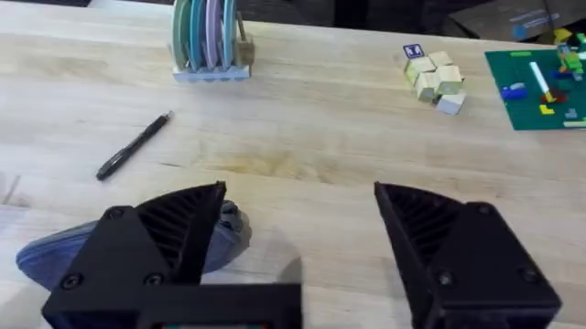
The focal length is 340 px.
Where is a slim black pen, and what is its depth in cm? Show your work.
Location: (124, 153)
Endpoints: (97, 179), (168, 112)
Size in the image = √((168 − 97)² + (179 − 112)²) = 98 px
True size ≈ 13.9 cm
Distance = focal length × true size / size in the image = 340 × 13.9 / 98 = 48.2 cm
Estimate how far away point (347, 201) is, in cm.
45.3
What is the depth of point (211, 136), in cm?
50.7
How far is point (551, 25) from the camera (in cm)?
164.2
